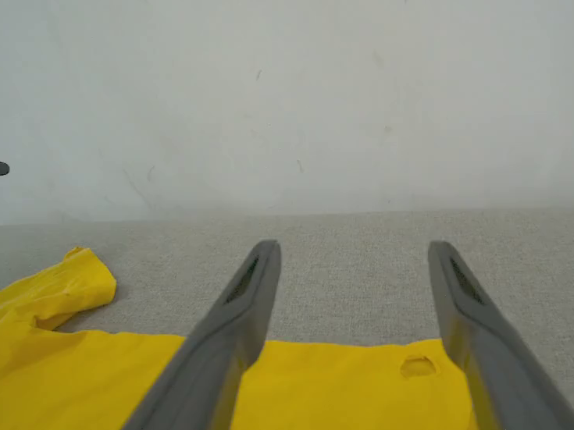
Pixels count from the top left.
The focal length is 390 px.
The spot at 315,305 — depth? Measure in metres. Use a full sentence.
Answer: The camera is separated from the spot at 315,305 by 0.297 m.
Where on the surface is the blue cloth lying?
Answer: The cloth is yellow, not blue, and it lies along the bottom of the view and up the left side.
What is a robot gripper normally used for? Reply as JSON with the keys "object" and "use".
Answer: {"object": "robot gripper", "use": "grasping and holding things"}
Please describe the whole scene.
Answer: A piece of bright cloth lies spread over a gray, speckled surface, with part of it bunched up at the left. Behind it is a plain, pale wall with a few faint marks. Two dark, blurry gripper fingers reach in from the bottom of the view.
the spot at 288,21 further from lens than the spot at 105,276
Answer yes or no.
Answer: Yes
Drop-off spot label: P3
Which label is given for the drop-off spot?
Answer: P3
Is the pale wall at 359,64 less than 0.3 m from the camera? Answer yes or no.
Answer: No
